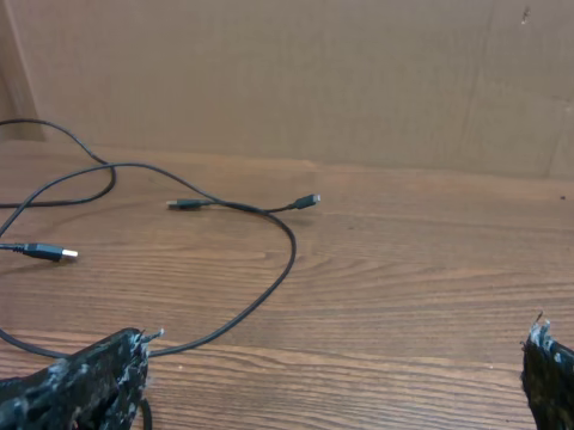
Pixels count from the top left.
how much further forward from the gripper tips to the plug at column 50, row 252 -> 23.3 cm along the approach axis.
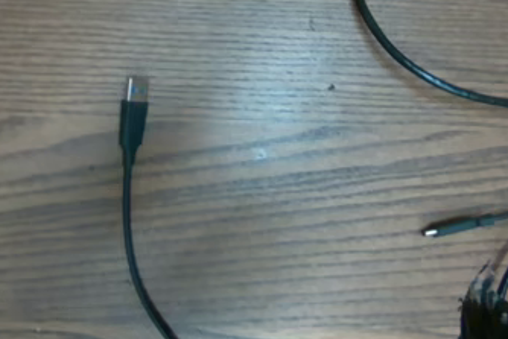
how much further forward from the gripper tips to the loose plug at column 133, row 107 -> 19.4 cm along the approach axis.
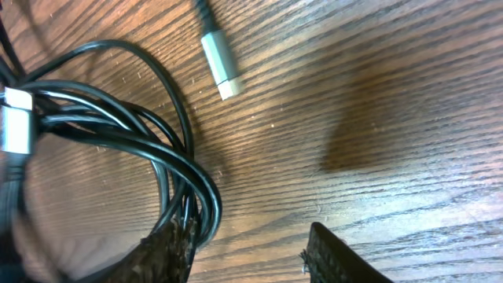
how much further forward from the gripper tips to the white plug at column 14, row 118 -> 3.2 cm along the approach axis.
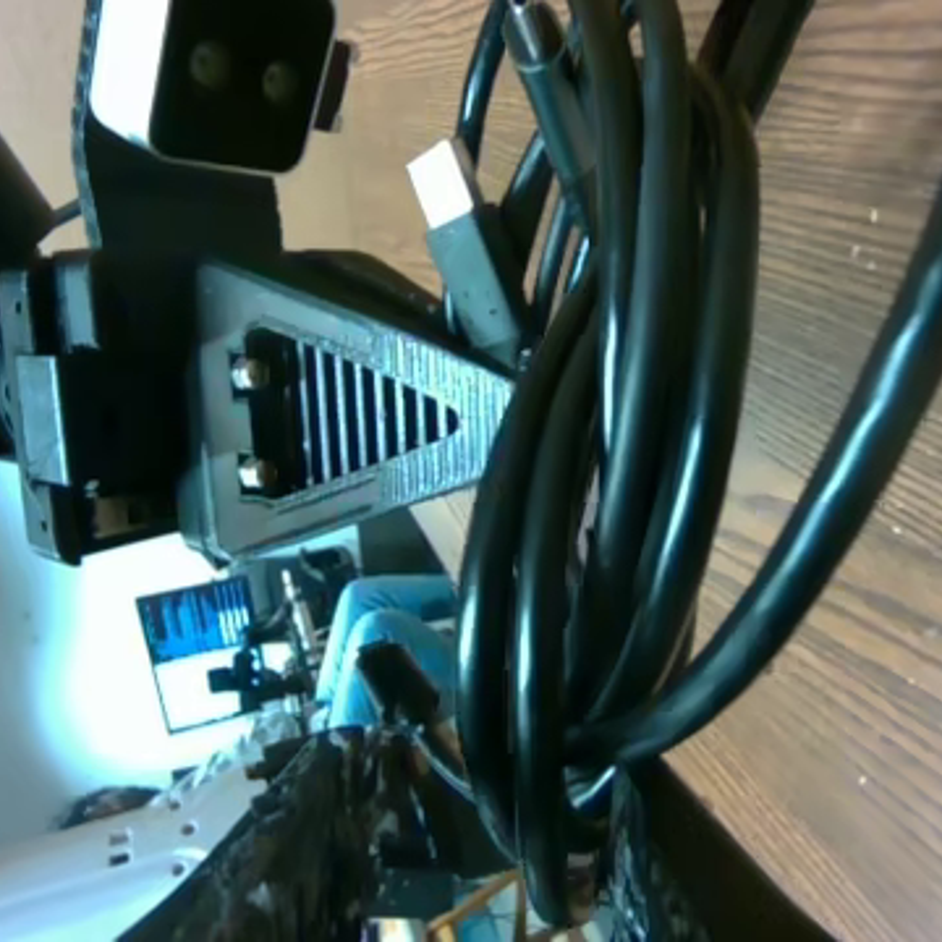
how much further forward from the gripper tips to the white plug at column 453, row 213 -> 8.8 cm along the approach axis.
